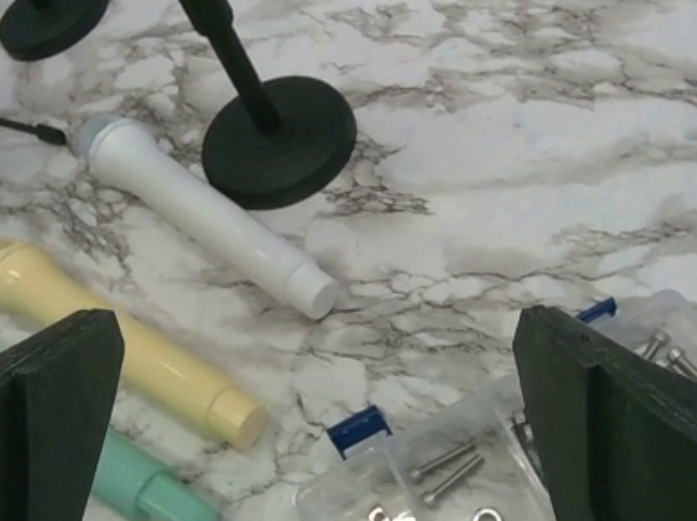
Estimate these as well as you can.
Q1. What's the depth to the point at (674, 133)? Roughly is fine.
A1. 41 cm.

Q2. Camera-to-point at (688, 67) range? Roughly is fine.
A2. 43 cm.

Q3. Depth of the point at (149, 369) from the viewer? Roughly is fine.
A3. 38 cm.

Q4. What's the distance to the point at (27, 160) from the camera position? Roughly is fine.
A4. 56 cm.

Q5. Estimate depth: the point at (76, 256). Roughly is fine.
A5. 49 cm.

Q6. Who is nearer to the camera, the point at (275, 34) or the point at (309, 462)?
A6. The point at (309, 462).

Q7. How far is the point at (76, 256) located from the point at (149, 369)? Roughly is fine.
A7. 14 cm.

